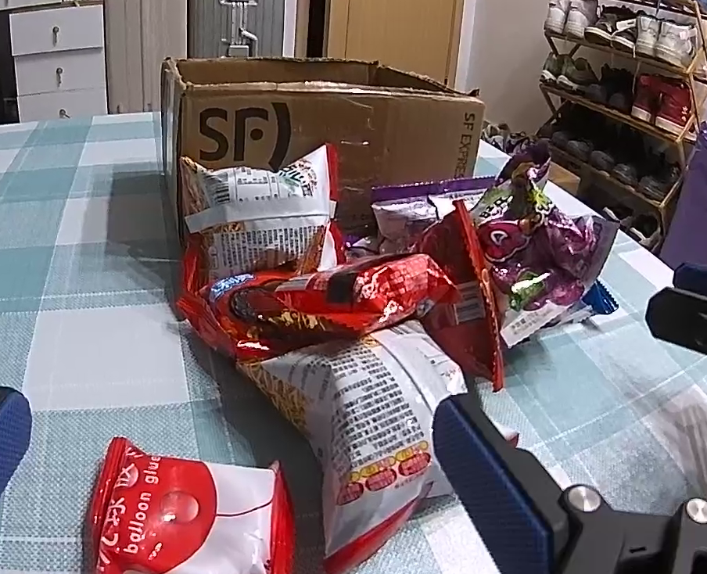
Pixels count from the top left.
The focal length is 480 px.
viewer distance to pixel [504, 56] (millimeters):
2437
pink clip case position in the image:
not in this picture
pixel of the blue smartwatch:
blue smartwatch not visible
